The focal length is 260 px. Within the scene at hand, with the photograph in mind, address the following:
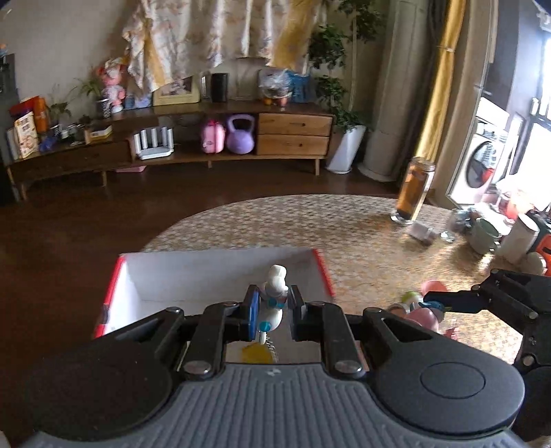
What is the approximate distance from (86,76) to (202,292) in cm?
195.0

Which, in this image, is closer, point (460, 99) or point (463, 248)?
point (463, 248)

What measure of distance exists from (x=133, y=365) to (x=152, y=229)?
54.49 inches

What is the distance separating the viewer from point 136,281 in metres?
0.346

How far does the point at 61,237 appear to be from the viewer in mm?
1148

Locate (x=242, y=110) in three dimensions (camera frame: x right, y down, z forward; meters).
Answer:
(-0.191, -0.746, 1.503)

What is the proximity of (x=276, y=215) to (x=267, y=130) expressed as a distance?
1.156 metres

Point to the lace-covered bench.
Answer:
(362, 234)

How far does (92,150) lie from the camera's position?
52.87 inches

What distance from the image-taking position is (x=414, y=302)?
36.5 centimetres

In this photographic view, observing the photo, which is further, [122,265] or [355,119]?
[355,119]

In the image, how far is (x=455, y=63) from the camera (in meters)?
1.182

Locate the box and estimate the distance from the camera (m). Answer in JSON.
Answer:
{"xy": [113, 286], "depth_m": 0.273}

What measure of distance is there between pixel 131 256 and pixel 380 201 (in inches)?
25.50

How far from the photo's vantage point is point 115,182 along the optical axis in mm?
1622

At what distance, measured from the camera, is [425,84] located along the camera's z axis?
1.358 metres

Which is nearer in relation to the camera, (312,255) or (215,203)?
(312,255)

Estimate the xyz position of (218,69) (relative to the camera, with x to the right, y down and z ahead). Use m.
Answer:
(-0.377, -1.117, 1.526)

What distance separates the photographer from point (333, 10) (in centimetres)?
129.1

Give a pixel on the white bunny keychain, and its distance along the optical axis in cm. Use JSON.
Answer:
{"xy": [273, 293], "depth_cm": 14.5}
